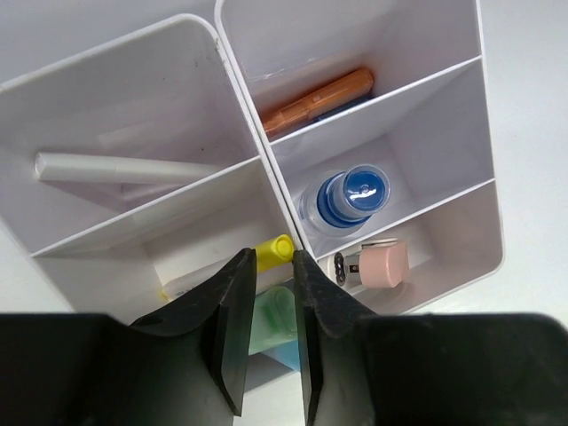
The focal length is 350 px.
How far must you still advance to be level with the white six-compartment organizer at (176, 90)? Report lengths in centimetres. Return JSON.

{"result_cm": 5.5}

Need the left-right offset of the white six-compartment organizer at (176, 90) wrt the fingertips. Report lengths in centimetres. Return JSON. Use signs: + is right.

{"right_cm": -4.2}

